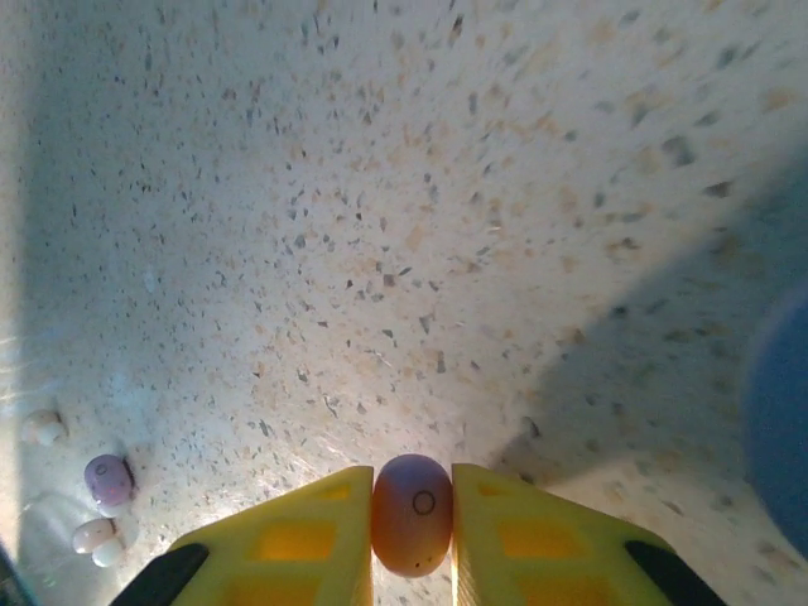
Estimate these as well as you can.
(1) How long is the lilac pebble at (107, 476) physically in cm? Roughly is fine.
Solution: approx. 2 centimetres
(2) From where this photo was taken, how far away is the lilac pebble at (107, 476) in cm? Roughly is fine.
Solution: approx. 20 centimetres
